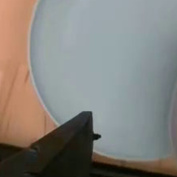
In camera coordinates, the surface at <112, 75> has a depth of 0.335m.
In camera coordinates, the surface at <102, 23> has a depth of 0.318m.
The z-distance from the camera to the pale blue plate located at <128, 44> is 0.325m.
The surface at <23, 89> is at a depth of 0.350m.
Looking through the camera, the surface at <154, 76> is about 0.333m away.
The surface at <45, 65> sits 0.319m from the camera.
